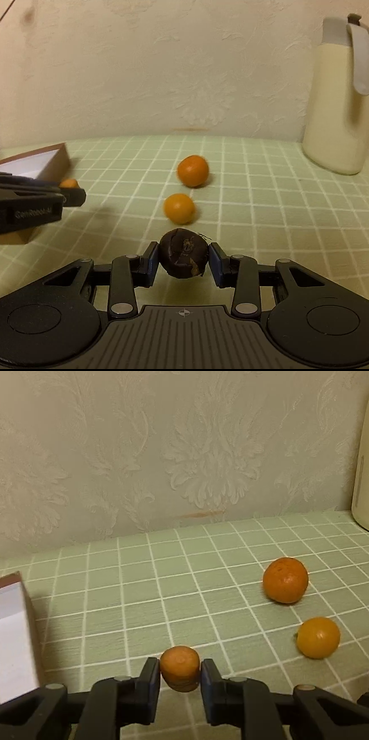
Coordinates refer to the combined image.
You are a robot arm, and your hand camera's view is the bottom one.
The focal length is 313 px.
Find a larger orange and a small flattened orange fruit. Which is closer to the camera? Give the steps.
Larger orange: at (285, 580), depth: about 26.4 cm
Small flattened orange fruit: at (179, 668), depth: about 14.2 cm
Depths: 14.2 < 26.4
Closer to the camera: small flattened orange fruit
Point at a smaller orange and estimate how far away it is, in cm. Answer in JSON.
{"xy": [318, 637], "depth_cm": 21.3}
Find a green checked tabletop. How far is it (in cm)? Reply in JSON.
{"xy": [189, 567], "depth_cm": 34.1}
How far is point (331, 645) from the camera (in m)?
0.212
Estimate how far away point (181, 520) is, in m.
0.439
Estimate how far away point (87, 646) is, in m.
0.254
